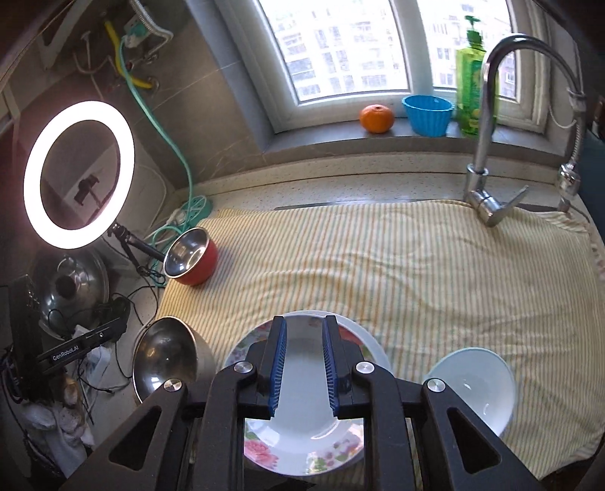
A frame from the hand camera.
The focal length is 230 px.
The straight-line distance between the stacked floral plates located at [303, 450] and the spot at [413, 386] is 19.4 cm.
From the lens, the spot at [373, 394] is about 6.3 cm away.
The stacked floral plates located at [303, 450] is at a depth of 18.5 cm.
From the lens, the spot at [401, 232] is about 34.1 cm away.
